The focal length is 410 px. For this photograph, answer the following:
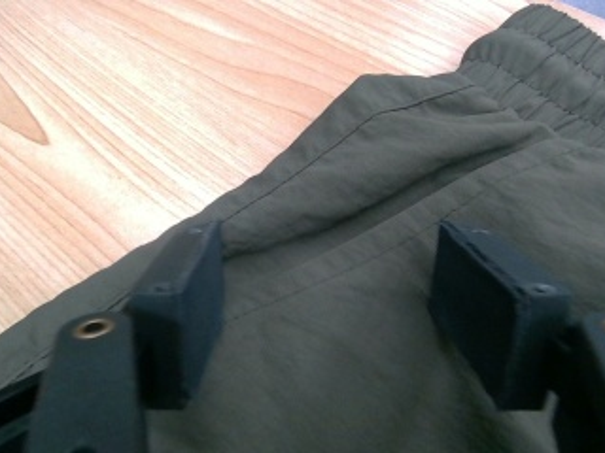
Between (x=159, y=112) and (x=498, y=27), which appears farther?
(x=498, y=27)

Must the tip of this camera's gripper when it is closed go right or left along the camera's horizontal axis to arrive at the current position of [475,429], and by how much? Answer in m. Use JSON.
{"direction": "right", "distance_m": 0.026}

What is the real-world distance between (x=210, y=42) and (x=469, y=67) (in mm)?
101

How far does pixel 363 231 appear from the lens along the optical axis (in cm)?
10.2

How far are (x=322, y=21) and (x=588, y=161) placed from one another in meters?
0.114

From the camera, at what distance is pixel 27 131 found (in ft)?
0.456

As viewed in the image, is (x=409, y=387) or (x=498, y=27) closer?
(x=409, y=387)

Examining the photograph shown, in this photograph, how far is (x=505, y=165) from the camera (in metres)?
0.114

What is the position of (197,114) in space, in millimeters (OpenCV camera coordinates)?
(-37, -40, 144)

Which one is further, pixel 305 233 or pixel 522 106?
pixel 522 106

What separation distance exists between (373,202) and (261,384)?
0.171 ft

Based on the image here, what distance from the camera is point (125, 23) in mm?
170

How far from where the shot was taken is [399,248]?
9.8 cm

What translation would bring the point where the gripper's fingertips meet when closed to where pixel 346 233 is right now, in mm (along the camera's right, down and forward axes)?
(4, -5, -11)

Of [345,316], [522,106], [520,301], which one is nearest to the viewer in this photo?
[520,301]

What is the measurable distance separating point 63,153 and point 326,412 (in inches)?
4.59

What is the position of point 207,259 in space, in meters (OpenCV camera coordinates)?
(-0.019, 0.007, 0.083)

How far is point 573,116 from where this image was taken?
13.6 centimetres

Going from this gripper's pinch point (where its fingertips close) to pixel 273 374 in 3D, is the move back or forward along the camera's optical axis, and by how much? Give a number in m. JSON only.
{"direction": "back", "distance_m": 0.030}

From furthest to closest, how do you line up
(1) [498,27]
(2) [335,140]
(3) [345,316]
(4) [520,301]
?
(1) [498,27], (2) [335,140], (3) [345,316], (4) [520,301]

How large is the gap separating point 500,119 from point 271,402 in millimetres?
107

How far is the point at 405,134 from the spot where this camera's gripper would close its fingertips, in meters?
0.040

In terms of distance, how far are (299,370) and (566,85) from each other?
0.432 ft

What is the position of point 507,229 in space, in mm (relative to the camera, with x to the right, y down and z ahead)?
(49, 1, 100)

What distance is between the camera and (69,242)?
117mm

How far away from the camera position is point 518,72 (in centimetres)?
14.7

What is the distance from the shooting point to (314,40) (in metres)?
0.166
